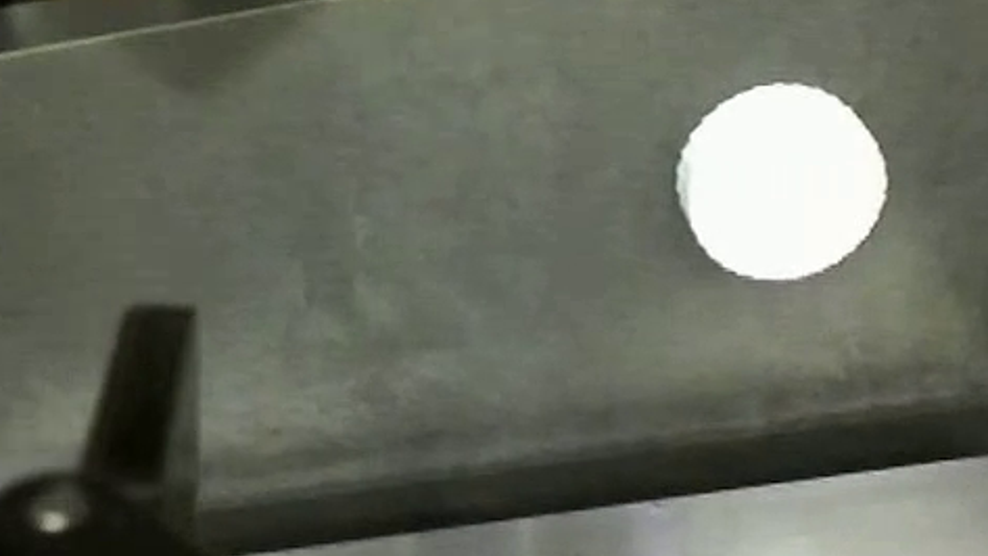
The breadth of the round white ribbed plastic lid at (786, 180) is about two inches.
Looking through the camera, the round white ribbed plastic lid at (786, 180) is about sixteen inches away.
